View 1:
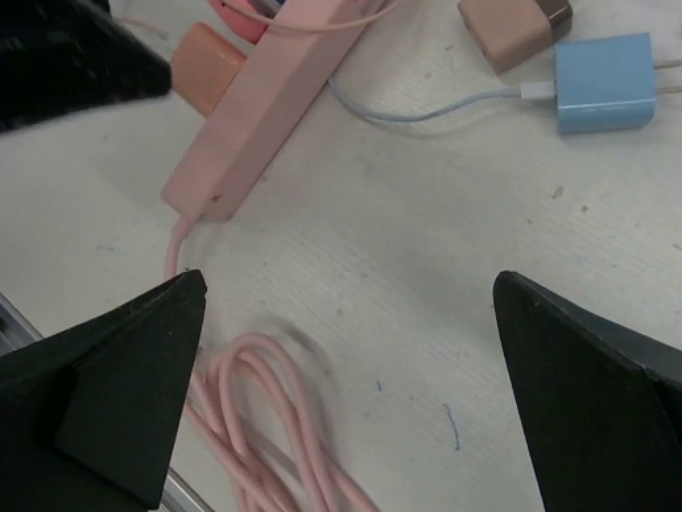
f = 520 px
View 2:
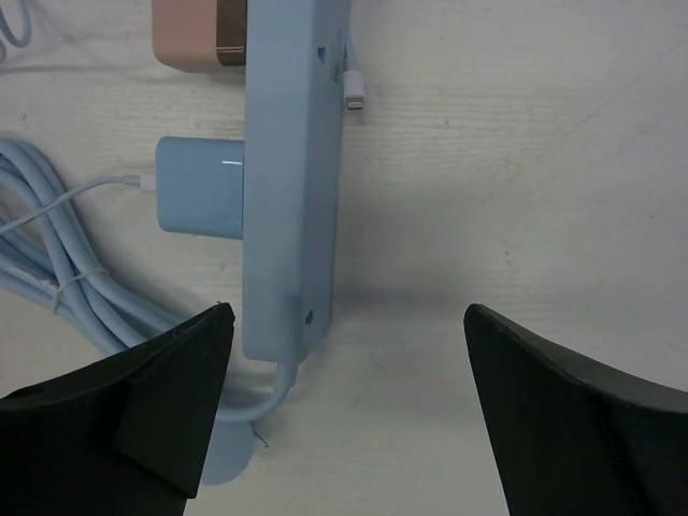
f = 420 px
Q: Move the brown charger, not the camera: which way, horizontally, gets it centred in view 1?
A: left
